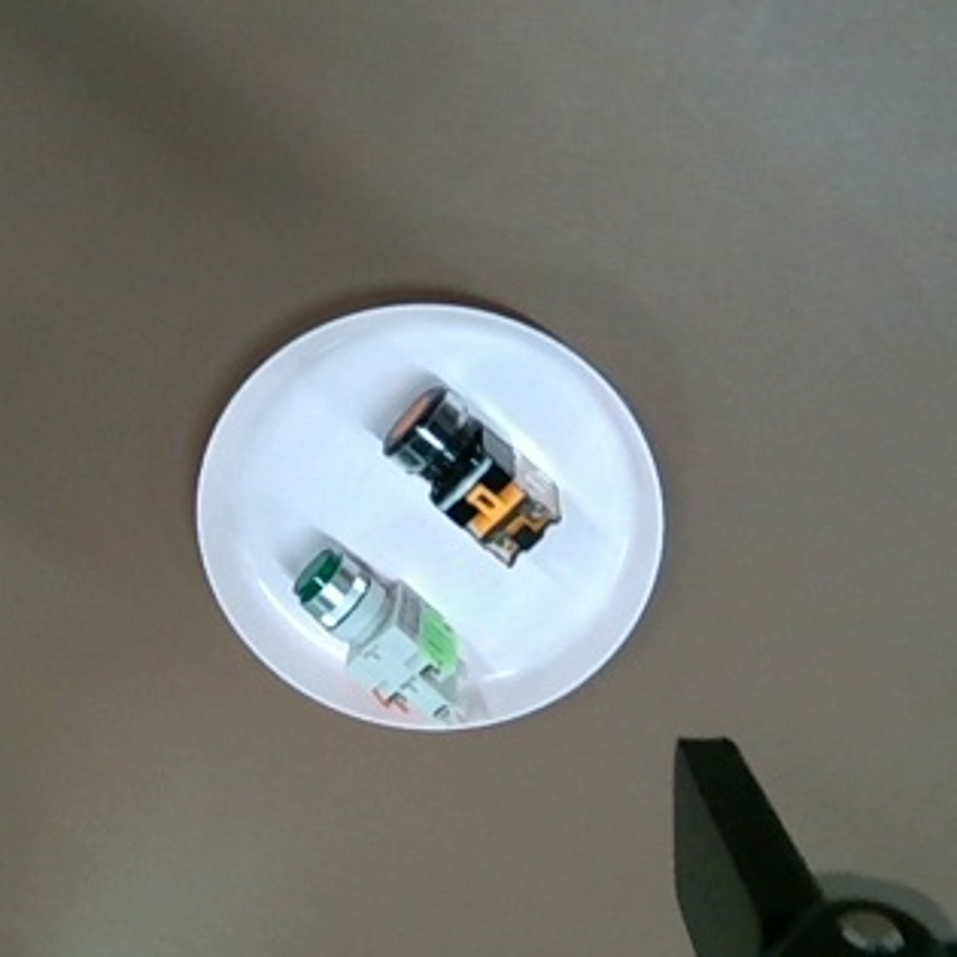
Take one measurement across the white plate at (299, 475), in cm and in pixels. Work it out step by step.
True span ≈ 18.4 cm
Edges: (198, 516), (660, 516)
Span in the image = 660 - 198 = 462 px
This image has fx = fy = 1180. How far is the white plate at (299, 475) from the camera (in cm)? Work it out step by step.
Depth = focal length * true span / span in the image = 1180 * 18.4 / 462 = 47.0 cm
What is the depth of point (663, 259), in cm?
44.5
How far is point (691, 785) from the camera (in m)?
0.138
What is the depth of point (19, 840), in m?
0.544
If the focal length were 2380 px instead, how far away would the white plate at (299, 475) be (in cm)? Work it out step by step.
Depth = focal length * true span / span in the image = 2380 * 18.4 / 462 = 94.8 cm
